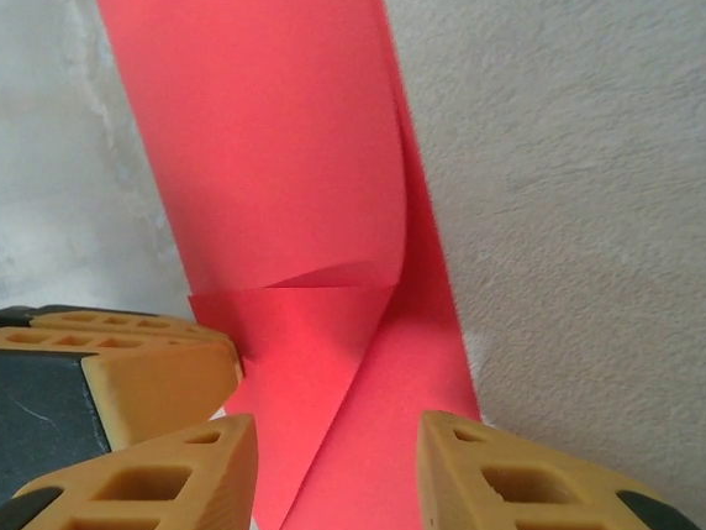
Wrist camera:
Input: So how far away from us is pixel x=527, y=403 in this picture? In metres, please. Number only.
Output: 0.091
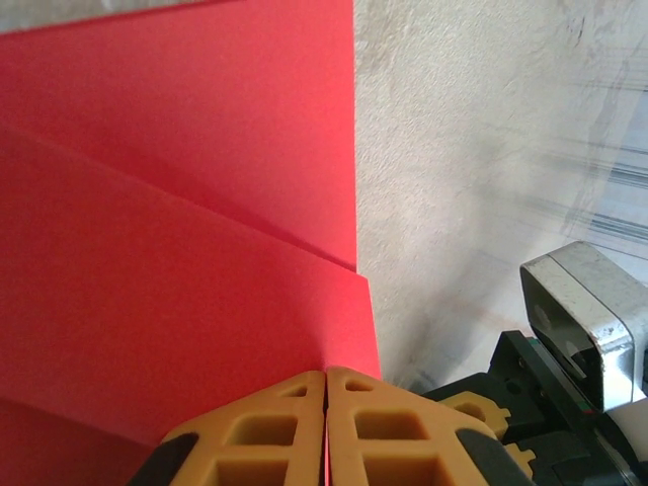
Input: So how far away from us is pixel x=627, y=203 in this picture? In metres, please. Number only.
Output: 0.523
